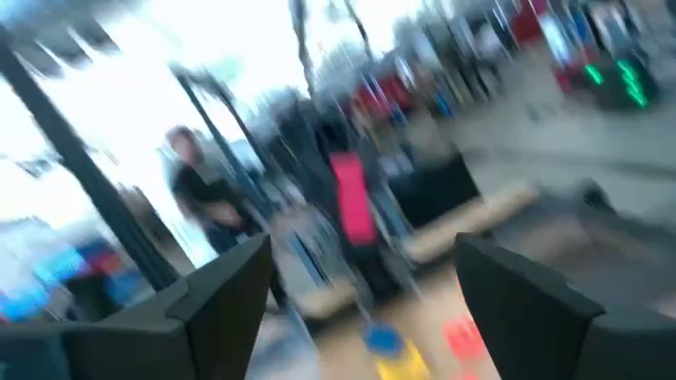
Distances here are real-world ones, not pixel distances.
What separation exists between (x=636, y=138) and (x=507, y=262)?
10.816 feet

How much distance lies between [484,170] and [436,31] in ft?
5.753

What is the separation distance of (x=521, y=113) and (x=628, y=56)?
4.115ft

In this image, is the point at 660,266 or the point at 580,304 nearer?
the point at 580,304

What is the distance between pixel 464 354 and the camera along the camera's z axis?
1.505 ft

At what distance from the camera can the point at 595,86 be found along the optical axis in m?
3.234

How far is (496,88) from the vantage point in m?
4.123

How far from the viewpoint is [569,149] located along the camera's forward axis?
293.8cm

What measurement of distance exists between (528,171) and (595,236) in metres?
2.779

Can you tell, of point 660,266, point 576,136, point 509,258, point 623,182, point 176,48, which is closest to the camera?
point 509,258

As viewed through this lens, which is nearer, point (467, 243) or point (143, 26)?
point (467, 243)

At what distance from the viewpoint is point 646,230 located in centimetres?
45.7

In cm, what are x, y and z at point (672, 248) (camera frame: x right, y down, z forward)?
(41.5, 7.6, 41.8)

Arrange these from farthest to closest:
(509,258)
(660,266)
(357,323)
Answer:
(357,323) → (660,266) → (509,258)

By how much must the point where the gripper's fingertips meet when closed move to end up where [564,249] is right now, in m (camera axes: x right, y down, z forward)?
(0.355, 0.082, 0.434)

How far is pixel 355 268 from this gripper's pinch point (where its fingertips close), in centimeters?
58.3

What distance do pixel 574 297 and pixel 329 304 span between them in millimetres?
747

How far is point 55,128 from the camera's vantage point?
1.968 ft

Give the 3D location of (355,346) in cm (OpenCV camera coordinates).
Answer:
(3.3, 28.4, 60.6)

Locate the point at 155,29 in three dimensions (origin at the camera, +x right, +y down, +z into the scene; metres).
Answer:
(-1.798, -1.573, 3.364)

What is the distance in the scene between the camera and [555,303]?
0.065m

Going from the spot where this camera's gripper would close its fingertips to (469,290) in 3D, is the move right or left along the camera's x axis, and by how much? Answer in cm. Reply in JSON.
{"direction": "right", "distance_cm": 2.7}

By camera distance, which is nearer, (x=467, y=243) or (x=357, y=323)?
(x=467, y=243)

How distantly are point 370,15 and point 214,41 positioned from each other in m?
1.740

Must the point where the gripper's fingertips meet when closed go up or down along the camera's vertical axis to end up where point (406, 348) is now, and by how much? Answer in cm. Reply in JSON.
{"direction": "down", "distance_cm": 23.5}

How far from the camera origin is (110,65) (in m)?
3.346

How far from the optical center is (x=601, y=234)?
0.512 metres
